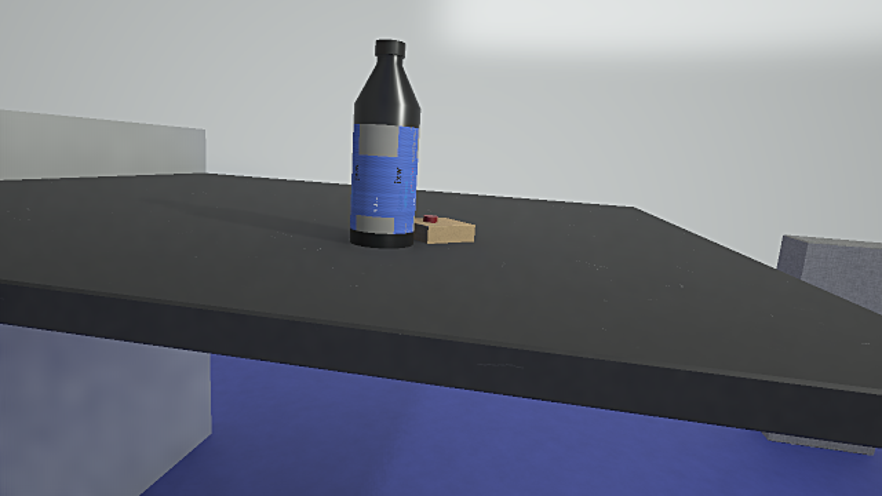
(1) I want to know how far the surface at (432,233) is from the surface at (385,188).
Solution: 3.2 inches
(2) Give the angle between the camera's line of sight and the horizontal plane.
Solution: 11 deg
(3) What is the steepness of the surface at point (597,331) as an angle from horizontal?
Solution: 0 deg
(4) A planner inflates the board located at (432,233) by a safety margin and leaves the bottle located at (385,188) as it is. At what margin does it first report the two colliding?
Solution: 0.5 inches
